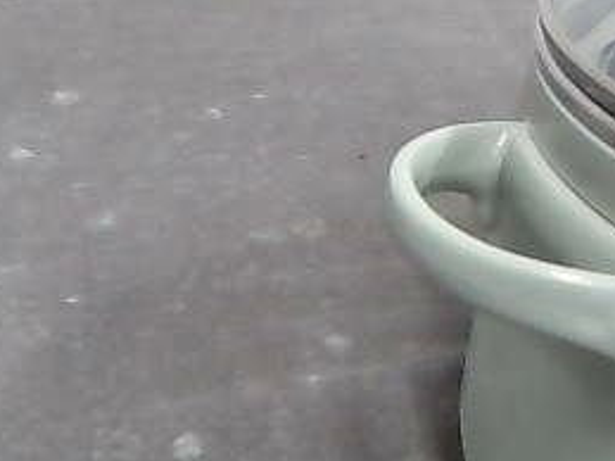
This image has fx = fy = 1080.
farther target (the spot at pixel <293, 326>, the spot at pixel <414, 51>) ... The spot at pixel <414, 51>.
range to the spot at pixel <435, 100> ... 56.5 cm.
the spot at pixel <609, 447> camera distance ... 20.4 cm.
